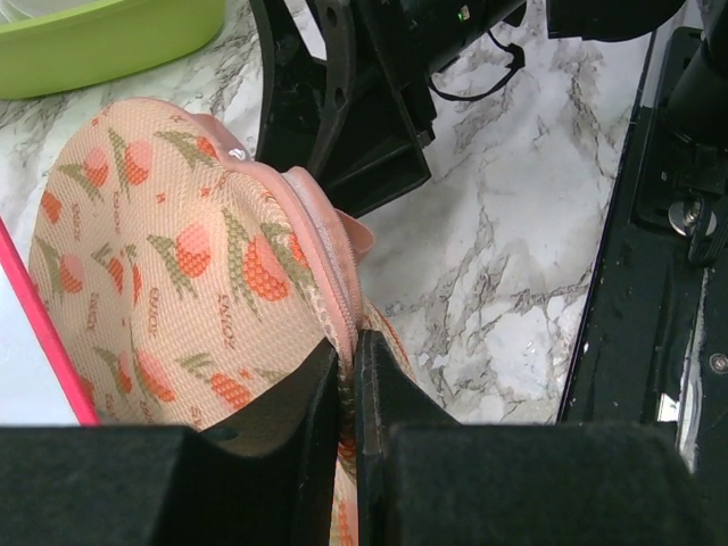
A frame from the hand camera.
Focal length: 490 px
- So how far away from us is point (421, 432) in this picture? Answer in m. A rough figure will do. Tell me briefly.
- Point (421, 432) is at a depth of 0.03 m.
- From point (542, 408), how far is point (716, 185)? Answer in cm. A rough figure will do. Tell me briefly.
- Between point (542, 408) and point (716, 185), the distance is 20 cm.
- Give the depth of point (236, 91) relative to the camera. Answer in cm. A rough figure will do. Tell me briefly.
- Measured from the camera, point (236, 91) is 42 cm away.
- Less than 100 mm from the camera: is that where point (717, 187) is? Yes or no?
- no
